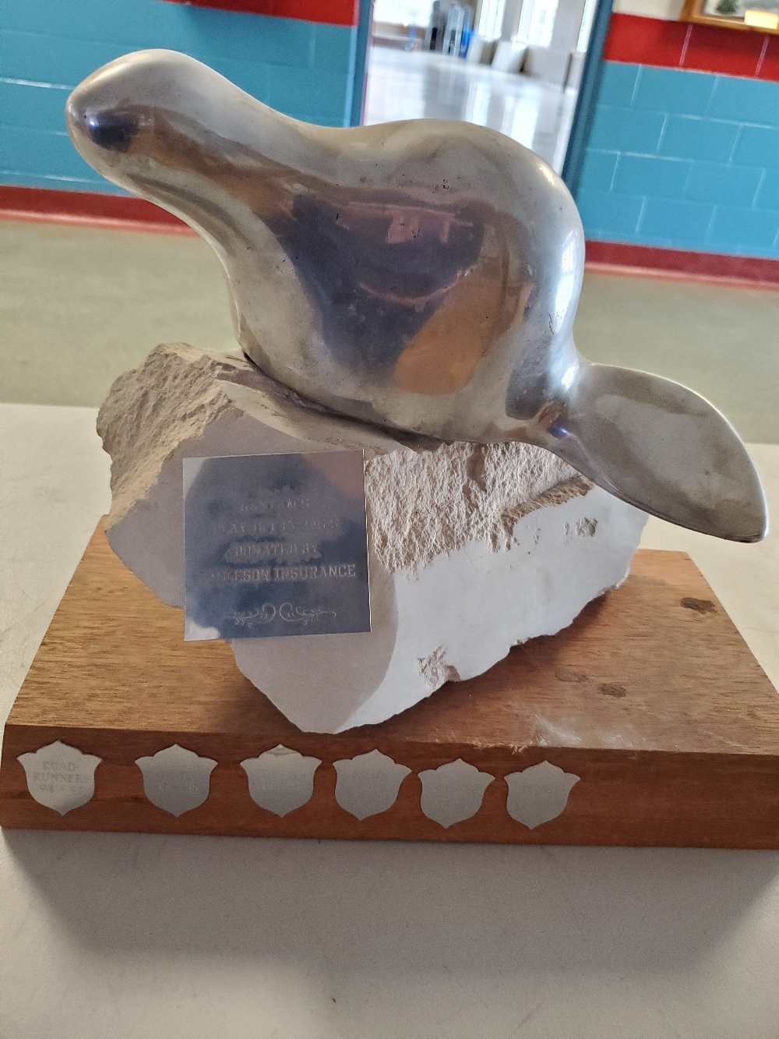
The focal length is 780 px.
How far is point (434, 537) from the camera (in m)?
0.281
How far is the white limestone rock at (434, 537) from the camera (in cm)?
33.6
